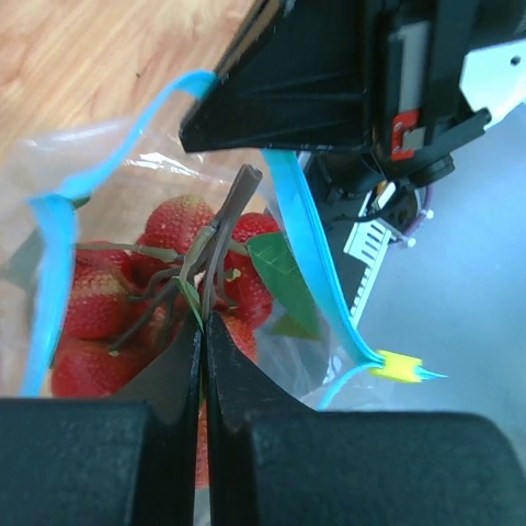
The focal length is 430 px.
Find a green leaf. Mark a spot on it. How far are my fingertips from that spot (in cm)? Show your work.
Where the fingertips would meet: at (203, 325), depth ≈ 14.9 cm
Green leaf: at (269, 249), depth ≈ 16.9 cm
Ahead = object depth - fingertip depth = 16.9 - 14.9 = 2.0 cm
Right of the fingertips ≈ 2.6 cm
Down from the fingertips ≈ -2.7 cm
Straight-line distance = √(ahead² + right² + down²) = √(2.0² + 2.6² + (-2.7)²) = 4.2 cm
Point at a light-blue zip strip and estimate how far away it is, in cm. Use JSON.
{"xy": [300, 216], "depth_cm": 17.3}
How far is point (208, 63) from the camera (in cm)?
41.8
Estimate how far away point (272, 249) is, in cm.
16.9
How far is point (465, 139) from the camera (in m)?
0.302
